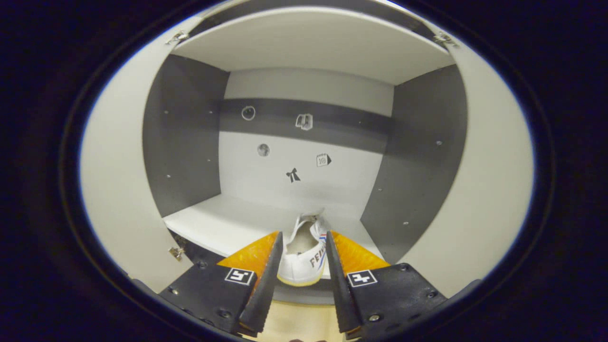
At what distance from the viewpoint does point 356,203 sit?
43.3cm

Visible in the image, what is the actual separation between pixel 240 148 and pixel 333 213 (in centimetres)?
35.9

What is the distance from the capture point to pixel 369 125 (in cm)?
35.0

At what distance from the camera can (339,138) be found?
375mm

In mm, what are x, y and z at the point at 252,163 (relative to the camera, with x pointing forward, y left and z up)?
(429, 155, 38)

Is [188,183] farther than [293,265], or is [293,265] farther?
[188,183]

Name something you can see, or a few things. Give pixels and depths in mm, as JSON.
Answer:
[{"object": "shelved sneaker", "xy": [304, 259], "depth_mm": 162}, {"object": "shelf", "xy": [223, 225], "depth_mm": 292}]

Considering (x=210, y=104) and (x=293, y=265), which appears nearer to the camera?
(x=293, y=265)

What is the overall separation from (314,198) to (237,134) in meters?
0.315

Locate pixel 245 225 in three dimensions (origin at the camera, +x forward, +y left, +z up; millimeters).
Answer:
(320, 140, -135)

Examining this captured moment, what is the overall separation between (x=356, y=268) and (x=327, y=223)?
13.37 inches

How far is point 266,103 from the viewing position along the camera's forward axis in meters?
0.362

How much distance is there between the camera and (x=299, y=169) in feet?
1.375

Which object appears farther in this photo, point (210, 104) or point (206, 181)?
point (206, 181)

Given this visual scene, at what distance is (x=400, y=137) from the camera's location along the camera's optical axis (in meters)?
0.281

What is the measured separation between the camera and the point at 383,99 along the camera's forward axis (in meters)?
0.317

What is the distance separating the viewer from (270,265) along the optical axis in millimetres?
87

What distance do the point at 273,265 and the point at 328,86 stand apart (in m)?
0.417
